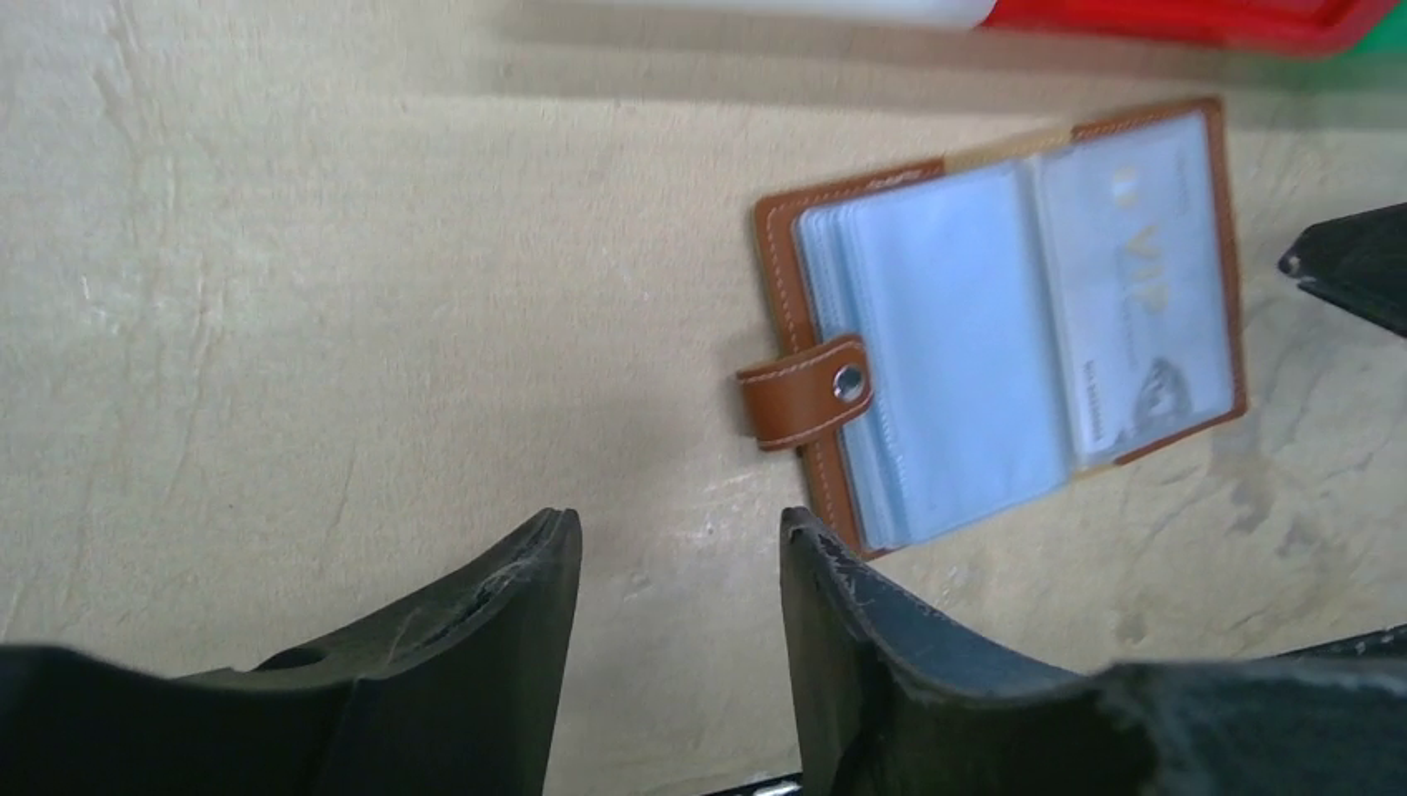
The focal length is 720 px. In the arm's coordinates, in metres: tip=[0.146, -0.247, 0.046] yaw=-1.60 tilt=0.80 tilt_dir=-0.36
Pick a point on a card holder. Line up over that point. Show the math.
Card holder: pixel (1017, 266)
Where the gripper would land: (638, 491)
Gap right in the picture ≈ 0.102 m
Gap up in the picture ≈ 0.059 m
Picture right, in the arm's axes = (cos(yaw), sin(yaw)) = (cos(-1.60), sin(-1.60)) = (-0.029, -1.000)
Picture up, in the arm's axes = (-sin(yaw), cos(yaw)) = (1.000, -0.029)
Move = gap right × picture right + gap up × picture up = 0.102 × (-0.029, -1.000) + 0.059 × (1.000, -0.029) = (0.056, -0.104) m
Target = tip + move = (0.146, -0.247) + (0.056, -0.104) = (0.202, -0.351) m
Distance to move = √(0.056² + (-0.104)²) = 0.118 m
Lined up already (within 0.02 m)? 0.118 ≥ 0.02, so no
